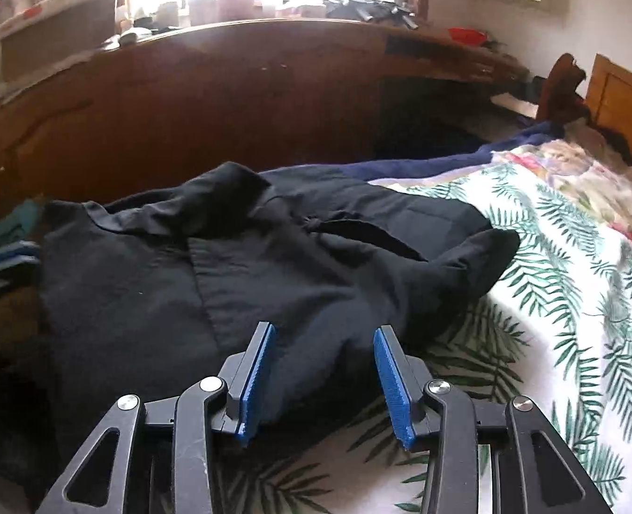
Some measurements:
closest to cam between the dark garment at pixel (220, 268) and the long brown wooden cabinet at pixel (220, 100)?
The dark garment
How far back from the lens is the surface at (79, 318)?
13.0 centimetres
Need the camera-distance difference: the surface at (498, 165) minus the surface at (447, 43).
-41.4 centimetres
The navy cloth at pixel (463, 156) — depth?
48.0 centimetres
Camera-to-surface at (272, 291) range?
17.3 centimetres
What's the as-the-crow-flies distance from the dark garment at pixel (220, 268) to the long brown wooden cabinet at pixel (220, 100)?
64.5 centimetres
